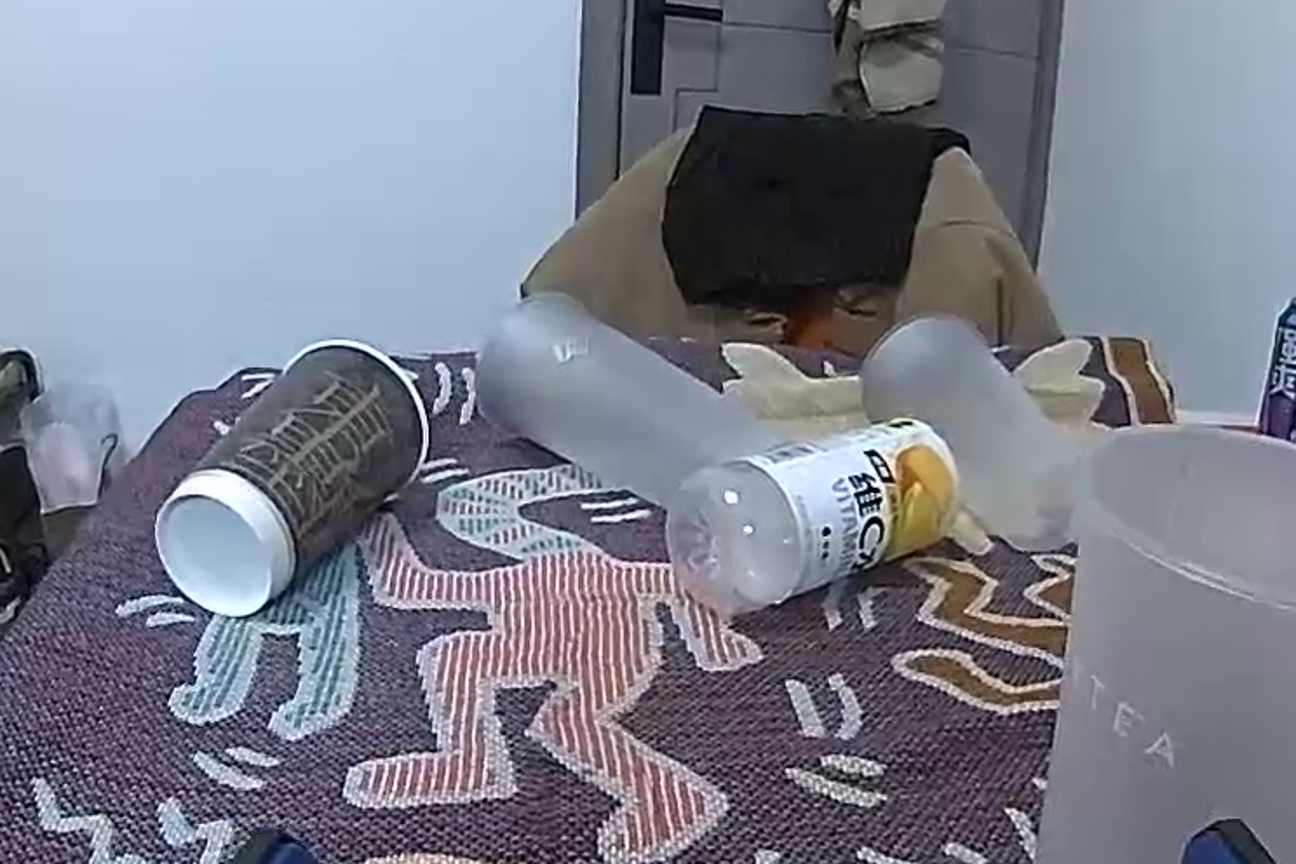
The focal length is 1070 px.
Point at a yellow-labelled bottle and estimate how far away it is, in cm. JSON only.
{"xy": [817, 511], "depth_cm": 43.8}
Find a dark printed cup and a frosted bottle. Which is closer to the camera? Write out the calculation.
Dark printed cup: at (291, 499), depth ≈ 41.7 cm
Frosted bottle: at (605, 413), depth ≈ 54.2 cm
Depths: 41.7 < 54.2
Closer: dark printed cup
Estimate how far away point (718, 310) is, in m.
1.20
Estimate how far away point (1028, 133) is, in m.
1.93
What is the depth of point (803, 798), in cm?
34.6
